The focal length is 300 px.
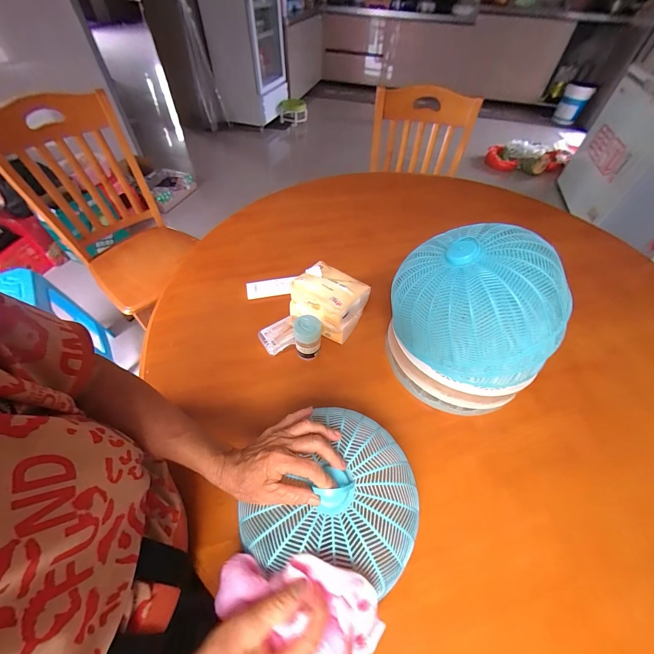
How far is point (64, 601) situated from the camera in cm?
19.4

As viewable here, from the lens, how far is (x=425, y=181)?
917 millimetres

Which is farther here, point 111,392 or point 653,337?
point 653,337

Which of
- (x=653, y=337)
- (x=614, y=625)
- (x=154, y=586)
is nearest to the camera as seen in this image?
(x=154, y=586)

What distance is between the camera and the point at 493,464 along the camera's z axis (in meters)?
0.45

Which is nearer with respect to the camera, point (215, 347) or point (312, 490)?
point (312, 490)

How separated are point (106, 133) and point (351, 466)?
4.985 ft

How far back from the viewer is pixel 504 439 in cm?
47.1

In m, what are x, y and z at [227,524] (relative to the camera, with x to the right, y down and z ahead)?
(-0.135, 0.270, 0.404)

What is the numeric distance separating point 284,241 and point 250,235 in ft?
0.32

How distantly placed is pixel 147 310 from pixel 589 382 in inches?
50.87

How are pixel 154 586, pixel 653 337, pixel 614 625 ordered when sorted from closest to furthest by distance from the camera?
pixel 154 586 < pixel 614 625 < pixel 653 337

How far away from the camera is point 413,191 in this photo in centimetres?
88.9

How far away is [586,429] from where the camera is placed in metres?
0.49

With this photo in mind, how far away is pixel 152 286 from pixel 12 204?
107.4cm

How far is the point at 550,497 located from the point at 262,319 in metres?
0.56

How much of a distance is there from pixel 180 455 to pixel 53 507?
5.14 inches

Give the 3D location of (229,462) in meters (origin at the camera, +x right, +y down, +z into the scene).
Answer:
(-0.109, 0.153, 0.333)

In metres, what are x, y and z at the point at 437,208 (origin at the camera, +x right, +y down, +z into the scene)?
(0.311, -0.331, 0.831)

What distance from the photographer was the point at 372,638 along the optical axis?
1.000 feet

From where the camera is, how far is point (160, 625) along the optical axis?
0.987ft

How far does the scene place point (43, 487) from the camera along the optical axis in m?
0.20

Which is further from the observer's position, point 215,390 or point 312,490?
point 215,390
